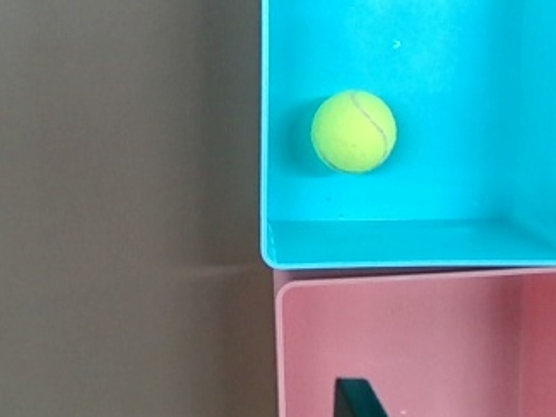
[request] Going by the picture, should the pink bin @ (483, 359) be shifted right or left to make it less off-centre?
[reply] left
[request] A crop window starts centred on the image; to move it farther from the pink bin @ (483, 359), should it slide right or left?
[reply] left
